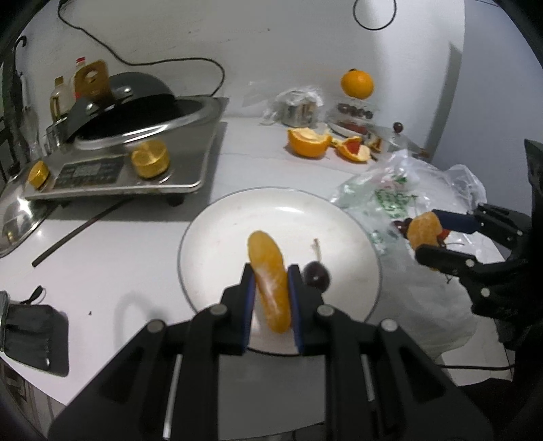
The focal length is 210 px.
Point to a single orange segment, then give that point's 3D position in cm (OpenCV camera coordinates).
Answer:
[270,282], at (0.0, 3.3, 10.5)

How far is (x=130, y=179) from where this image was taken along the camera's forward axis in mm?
181

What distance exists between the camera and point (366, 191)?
0.26 m

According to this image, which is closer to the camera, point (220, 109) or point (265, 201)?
point (265, 201)

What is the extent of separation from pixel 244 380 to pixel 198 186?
0.17 m

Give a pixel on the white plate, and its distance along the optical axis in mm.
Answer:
[238,217], 231 mm

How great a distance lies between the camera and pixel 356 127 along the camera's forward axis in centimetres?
52.0

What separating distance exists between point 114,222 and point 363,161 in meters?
0.49

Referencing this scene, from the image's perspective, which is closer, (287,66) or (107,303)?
(107,303)

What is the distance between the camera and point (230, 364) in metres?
0.13

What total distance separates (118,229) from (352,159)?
45.2 cm

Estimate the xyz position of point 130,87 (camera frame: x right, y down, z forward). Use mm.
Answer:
(-259, -244, 262)

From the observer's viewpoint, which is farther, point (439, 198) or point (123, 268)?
point (439, 198)

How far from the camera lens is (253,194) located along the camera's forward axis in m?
0.24

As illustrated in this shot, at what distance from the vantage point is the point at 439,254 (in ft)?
0.38

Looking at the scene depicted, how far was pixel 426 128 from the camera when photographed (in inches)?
28.11

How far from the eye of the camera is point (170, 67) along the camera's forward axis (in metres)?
0.43

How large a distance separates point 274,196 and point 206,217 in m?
0.08

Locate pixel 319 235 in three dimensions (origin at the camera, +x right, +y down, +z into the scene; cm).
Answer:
(5.6, 1.9, 23.1)
